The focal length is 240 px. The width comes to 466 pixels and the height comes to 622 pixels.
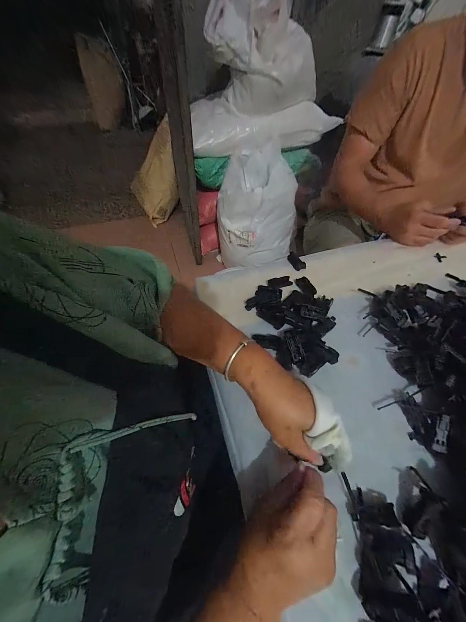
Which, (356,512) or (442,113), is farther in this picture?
(442,113)

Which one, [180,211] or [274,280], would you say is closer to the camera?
[274,280]

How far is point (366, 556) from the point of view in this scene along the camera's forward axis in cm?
24.7

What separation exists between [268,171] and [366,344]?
93.4cm

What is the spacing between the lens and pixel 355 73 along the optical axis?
1.096 metres

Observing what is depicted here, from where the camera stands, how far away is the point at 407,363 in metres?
0.364

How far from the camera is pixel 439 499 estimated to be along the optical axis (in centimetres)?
25.7

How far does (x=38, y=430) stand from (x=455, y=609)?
378 millimetres

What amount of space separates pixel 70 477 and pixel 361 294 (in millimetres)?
489

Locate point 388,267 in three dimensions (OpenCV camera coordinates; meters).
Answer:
(0.330, -0.092, 0.514)

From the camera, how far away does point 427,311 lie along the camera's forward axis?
0.426 meters

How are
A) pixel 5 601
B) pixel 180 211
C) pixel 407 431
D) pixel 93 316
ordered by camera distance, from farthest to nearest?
pixel 180 211 → pixel 407 431 → pixel 93 316 → pixel 5 601

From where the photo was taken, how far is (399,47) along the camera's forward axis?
51.8 cm

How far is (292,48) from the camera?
33.28 inches

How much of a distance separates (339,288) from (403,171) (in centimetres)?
48.8

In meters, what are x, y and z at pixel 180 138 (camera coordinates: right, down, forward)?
(-0.258, -0.846, 1.192)

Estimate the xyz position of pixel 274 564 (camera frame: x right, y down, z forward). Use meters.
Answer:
(0.034, 0.205, 0.196)

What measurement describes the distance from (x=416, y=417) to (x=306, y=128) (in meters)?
1.110

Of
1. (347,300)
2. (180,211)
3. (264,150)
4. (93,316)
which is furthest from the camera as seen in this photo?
(180,211)

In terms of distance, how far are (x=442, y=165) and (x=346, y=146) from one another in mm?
263

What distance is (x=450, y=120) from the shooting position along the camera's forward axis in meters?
0.589

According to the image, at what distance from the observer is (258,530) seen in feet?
0.713

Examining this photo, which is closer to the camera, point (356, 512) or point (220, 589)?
point (220, 589)
